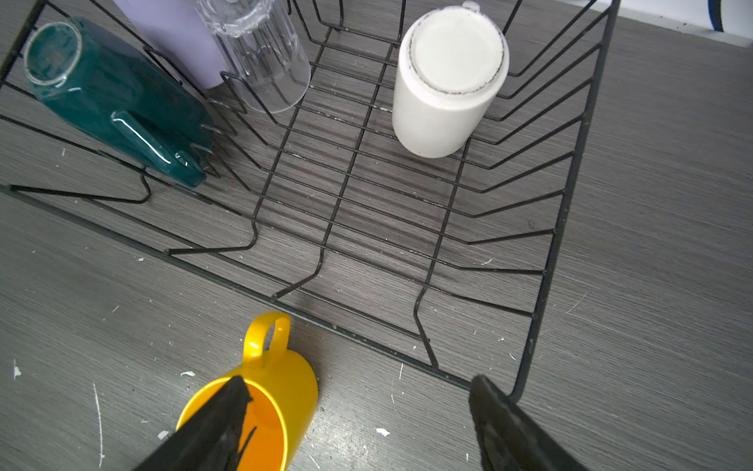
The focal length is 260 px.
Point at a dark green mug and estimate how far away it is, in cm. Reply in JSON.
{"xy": [103, 87], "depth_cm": 19.0}
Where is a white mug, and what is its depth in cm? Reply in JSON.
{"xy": [453, 61], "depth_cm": 19.3}
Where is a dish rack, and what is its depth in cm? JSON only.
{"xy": [354, 232], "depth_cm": 28.8}
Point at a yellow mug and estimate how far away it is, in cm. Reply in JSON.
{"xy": [275, 371], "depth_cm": 20.6}
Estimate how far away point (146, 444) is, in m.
0.28
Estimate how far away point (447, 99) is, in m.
0.19
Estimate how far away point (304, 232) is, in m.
0.29
